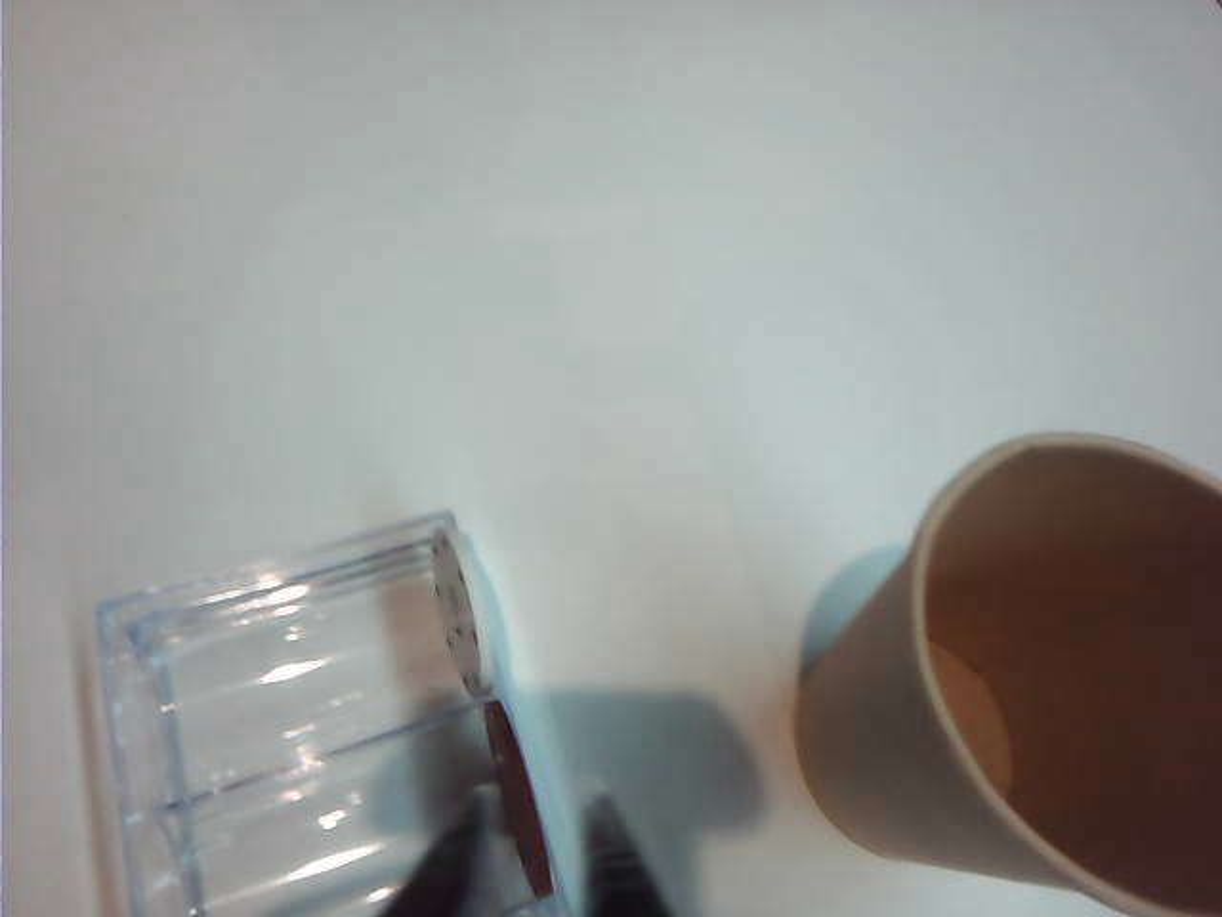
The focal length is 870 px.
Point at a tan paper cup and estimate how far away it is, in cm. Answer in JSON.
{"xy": [1012, 717], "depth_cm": 21.1}
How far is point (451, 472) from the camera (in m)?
0.228
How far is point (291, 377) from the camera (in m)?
0.234
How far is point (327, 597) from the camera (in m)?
0.208
